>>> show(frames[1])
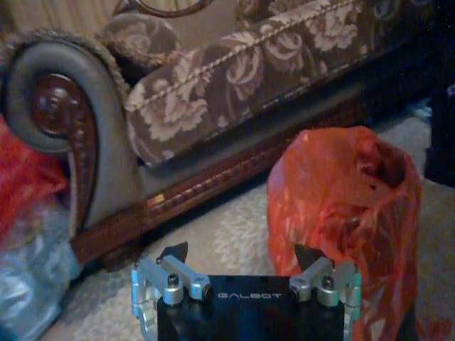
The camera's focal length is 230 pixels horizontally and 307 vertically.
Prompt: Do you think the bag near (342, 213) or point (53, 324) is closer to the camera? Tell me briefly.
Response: The bag near (342, 213) is in front.

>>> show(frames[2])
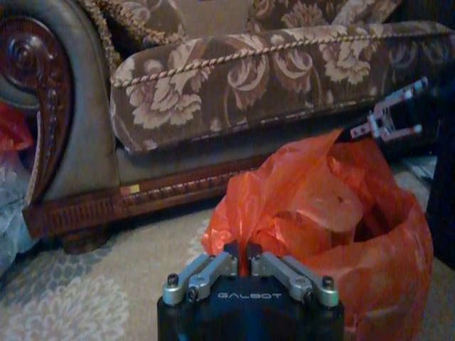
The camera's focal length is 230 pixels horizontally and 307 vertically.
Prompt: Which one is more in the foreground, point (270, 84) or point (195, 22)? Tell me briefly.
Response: Should be point (270, 84).

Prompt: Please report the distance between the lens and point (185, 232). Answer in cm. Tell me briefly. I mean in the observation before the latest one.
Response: 92.3 cm from the camera.

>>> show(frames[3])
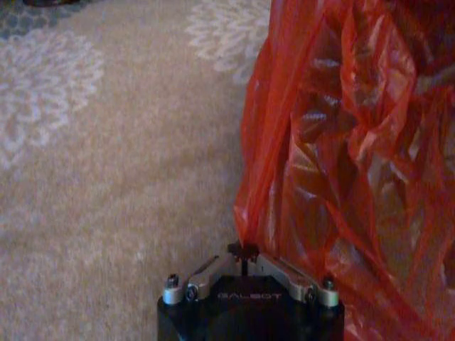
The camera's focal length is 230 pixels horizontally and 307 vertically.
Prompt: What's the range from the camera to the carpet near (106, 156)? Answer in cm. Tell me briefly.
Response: Looks like 32.0 cm.

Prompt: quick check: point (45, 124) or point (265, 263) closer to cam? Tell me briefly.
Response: Point (265, 263) sits closer.

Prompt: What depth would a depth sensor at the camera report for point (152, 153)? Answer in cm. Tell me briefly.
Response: Depth: 32.4 cm.

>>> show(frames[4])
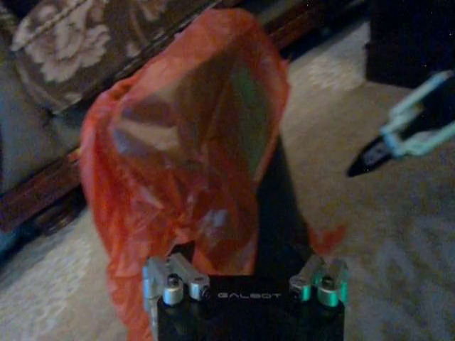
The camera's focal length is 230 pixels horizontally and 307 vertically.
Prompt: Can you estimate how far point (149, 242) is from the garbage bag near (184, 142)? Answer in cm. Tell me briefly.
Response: I'd say 8.8 cm.

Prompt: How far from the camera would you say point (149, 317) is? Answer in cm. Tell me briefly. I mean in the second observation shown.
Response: 56.8 cm or so.

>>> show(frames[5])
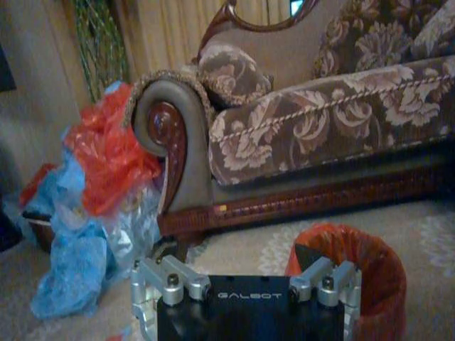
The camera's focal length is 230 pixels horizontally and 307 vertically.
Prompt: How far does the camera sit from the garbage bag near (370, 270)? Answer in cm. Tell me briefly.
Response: Close to 54.7 cm.

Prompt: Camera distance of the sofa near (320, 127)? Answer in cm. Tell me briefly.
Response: The sofa near (320, 127) sits about 86.4 cm away.

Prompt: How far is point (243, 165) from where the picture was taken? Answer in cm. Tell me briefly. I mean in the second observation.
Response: Point (243, 165) sits about 84.3 cm away.

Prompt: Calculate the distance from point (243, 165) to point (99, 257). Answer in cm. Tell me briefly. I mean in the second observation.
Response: About 53.4 cm apart.

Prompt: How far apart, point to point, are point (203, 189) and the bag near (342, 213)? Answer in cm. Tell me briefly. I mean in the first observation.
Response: Just about 62.9 cm.

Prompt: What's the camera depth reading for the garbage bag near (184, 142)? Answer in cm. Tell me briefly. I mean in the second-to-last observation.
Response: Maybe 20.6 cm.

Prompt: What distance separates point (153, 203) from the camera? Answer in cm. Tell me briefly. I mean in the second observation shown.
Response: Its depth is about 77.9 cm.

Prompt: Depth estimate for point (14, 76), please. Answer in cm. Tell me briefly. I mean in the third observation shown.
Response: That's 41.8 cm.

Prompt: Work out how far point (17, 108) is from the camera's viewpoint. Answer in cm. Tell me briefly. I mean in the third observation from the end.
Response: Somewhere near 37.0 cm.

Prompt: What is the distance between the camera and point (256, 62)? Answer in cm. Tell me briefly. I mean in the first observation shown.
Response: 77.2 cm from the camera.

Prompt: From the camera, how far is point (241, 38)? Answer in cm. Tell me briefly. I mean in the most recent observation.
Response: Point (241, 38) sits about 169.0 cm away.

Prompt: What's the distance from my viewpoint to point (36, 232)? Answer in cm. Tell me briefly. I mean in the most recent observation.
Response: Maybe 133.1 cm.

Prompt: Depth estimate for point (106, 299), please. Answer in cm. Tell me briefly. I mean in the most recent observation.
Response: It's about 96.1 cm away.

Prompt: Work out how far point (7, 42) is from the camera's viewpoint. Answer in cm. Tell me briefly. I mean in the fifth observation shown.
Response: Its depth is about 166.4 cm.

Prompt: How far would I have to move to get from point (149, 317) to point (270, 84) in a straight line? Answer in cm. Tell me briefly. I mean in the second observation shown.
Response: Close to 59.0 cm.

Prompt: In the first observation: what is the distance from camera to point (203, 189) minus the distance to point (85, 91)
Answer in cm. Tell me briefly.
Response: Estimated 16.6 cm.

